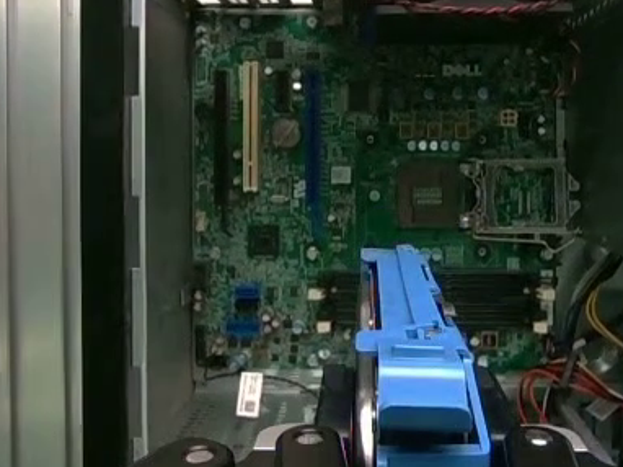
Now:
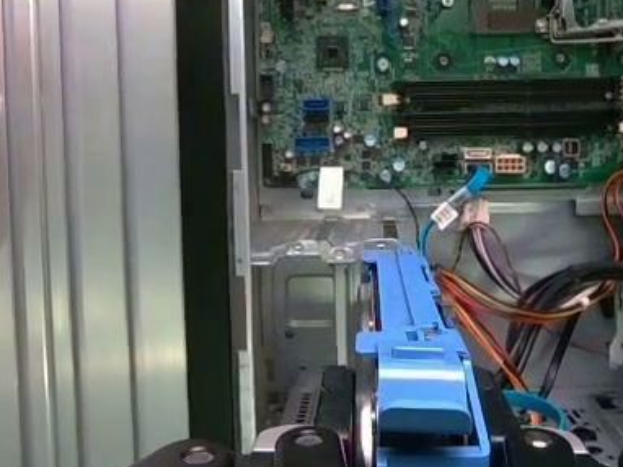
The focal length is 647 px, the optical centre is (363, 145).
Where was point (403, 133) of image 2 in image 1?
[327, 326]
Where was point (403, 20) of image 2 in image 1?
[332, 212]
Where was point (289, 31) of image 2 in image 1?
[223, 219]
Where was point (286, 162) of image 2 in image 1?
[217, 346]
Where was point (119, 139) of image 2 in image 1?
[63, 309]
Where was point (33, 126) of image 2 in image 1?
out of view
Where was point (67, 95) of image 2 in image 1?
[14, 265]
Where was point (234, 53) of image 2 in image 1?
[136, 329]
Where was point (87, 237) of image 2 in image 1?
[29, 401]
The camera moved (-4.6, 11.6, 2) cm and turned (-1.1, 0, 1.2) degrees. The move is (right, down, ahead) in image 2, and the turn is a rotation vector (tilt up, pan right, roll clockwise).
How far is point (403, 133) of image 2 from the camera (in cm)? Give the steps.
Match in image 1: (327, 326)
Lens distortion: small
Without the rotation = (327, 326) rotated by (1.1, 0, -1.2) degrees = (331, 313)
Parallax in y = 313 - 133 = 180 px
Pixels from centre = 313 - 145 = 168 px
Depth = (focal length * move down - pixels from centre * move ahead) / parallax = (647 * 11.6 - 168 * 2) / 180 = (7505.2 - 336) / 180 = 7169.2 / 180 = 39.8 cm
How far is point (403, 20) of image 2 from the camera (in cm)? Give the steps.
Match in image 1: (332, 212)
Lens distortion: small
Without the rotation = (332, 212) rotated by (1.1, 0, -1.2) degrees = (333, 200)
Parallax in y = 200 - 20 = 180 px
Pixels from centre = 200 - 145 = 55 px
Depth = (focal length * move down - pixels from centre * move ahead) / parallax = (647 * 11.6 - 55 * 2) / 180 = (7505.2 - 110) / 180 = 7395.2 / 180 = 41.1 cm
